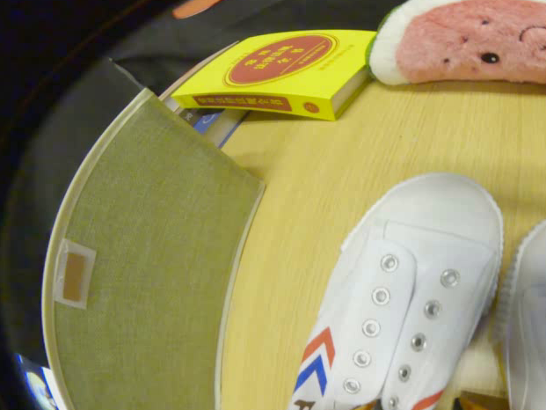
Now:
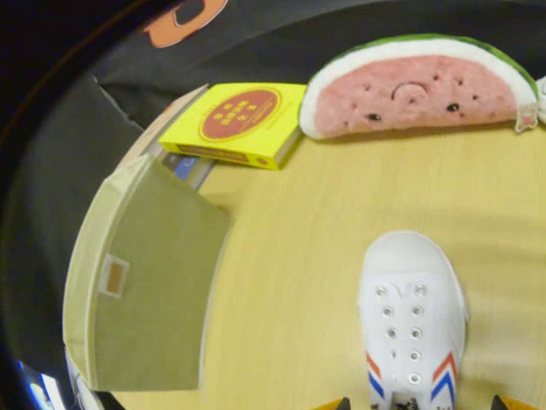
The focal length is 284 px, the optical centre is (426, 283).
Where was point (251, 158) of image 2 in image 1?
[296, 104]
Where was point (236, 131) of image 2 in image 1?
[274, 74]
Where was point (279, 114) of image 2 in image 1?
[336, 56]
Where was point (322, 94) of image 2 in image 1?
[414, 23]
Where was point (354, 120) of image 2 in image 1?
[460, 58]
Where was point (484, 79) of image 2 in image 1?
out of view
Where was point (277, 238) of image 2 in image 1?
[336, 213]
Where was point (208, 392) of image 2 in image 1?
out of view
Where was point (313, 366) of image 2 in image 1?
out of view
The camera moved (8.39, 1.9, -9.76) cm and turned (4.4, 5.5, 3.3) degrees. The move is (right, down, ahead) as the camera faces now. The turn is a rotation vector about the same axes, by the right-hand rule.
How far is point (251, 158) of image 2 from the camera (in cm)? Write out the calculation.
Same point in image 1: (296, 104)
Lens distortion: too large to triangulate
Depth by eye ≈ 29.8 cm
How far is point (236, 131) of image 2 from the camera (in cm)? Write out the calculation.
Same point in image 1: (274, 74)
Lens distortion: too large to triangulate
Depth by eye ≈ 28.3 cm
